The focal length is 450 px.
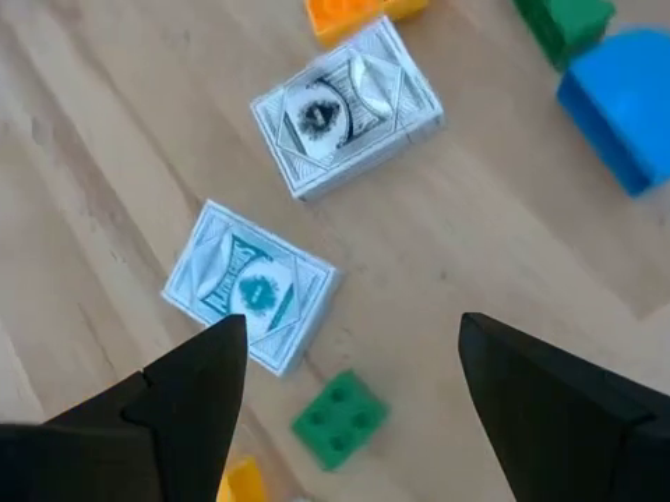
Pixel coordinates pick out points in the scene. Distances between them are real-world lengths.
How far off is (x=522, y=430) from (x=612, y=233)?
0.170 metres

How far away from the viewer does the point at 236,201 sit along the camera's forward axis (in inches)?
10.88

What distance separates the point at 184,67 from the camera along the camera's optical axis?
11.79 inches

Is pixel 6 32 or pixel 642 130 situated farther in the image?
pixel 6 32

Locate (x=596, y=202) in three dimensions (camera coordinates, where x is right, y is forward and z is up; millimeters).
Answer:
(123, 219, 23)

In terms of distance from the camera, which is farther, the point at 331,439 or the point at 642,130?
the point at 331,439

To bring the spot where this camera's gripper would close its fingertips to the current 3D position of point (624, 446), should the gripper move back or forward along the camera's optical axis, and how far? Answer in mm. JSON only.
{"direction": "back", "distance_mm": 51}

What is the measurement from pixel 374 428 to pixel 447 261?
0.299 feet

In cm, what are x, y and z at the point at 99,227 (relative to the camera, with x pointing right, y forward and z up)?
(-16.6, 30.6, 1.6)

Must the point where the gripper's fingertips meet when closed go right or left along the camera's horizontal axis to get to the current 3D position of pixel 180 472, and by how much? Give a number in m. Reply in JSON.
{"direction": "left", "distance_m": 0.027}

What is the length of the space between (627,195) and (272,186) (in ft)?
0.596

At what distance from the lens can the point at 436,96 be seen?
0.811ft

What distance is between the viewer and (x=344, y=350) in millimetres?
246

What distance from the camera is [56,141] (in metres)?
0.328

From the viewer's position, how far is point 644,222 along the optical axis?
0.212 metres

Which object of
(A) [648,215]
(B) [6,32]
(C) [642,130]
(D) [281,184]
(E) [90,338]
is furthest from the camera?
(B) [6,32]

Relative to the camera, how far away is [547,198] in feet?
0.739

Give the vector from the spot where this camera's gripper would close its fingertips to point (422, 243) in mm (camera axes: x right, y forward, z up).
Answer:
(42, 131, 23)

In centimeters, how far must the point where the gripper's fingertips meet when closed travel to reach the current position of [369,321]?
13.6

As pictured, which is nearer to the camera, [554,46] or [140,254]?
[554,46]

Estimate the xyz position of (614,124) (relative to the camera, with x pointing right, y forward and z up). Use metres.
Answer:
(0.116, 0.193, 0.053)

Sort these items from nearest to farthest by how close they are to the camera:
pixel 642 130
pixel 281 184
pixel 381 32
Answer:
1. pixel 642 130
2. pixel 381 32
3. pixel 281 184

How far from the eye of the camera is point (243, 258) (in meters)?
0.250

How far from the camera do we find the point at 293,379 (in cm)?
25.3

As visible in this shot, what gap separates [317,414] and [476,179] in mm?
146

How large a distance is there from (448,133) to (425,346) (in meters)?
0.113

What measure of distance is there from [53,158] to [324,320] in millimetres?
246
